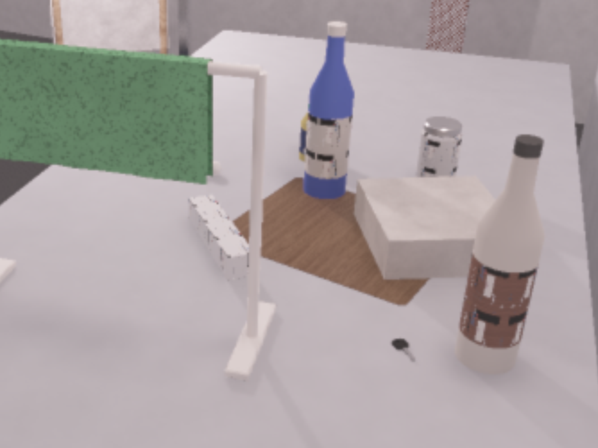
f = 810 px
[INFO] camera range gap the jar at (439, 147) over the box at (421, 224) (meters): 0.21
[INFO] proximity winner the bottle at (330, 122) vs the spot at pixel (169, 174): spot at pixel (169, 174)
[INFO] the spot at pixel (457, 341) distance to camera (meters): 1.07
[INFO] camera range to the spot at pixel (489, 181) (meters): 1.55
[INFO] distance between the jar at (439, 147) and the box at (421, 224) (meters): 0.25
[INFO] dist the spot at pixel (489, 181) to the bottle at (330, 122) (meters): 0.36
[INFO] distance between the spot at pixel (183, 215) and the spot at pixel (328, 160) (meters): 0.27
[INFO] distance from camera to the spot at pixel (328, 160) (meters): 1.41
